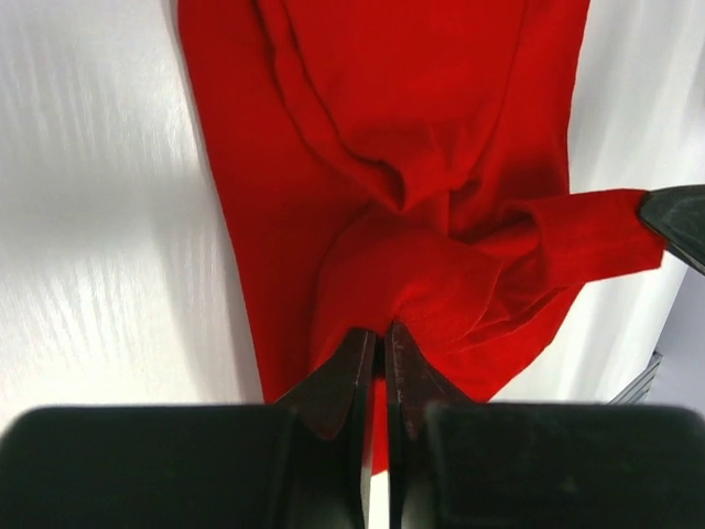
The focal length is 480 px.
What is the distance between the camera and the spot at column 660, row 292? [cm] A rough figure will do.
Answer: I'd say 59 cm.
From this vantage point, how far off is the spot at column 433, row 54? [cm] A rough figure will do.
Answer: Somewhere near 19 cm.
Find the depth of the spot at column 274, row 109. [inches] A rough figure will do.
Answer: Maybe 6 in.
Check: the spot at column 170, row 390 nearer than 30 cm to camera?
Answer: yes
